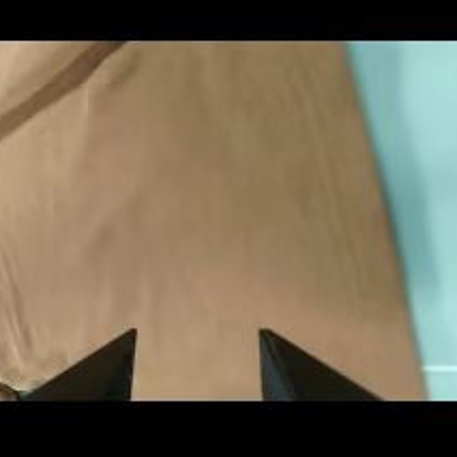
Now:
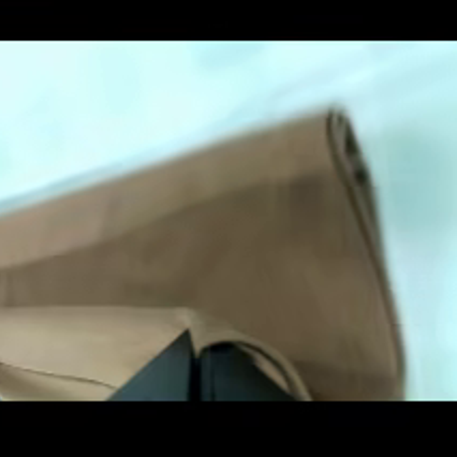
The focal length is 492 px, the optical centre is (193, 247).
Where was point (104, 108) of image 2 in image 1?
out of view
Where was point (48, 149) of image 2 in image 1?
out of view
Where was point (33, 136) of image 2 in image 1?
out of view
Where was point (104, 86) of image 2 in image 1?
out of view
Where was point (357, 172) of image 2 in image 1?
out of view
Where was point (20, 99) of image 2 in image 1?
out of view
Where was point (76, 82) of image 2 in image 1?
out of view
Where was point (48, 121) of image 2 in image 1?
out of view
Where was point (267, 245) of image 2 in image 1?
out of view
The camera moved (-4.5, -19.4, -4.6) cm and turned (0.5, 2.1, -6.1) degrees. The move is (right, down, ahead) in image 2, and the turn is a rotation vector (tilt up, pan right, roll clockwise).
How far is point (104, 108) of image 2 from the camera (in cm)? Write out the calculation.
Match in image 1: out of view, so can't triangulate
Estimated depth ≈ 27.4 cm
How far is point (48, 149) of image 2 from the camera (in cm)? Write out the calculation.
Match in image 1: out of view, so can't triangulate
Estimated depth ≈ 32.3 cm
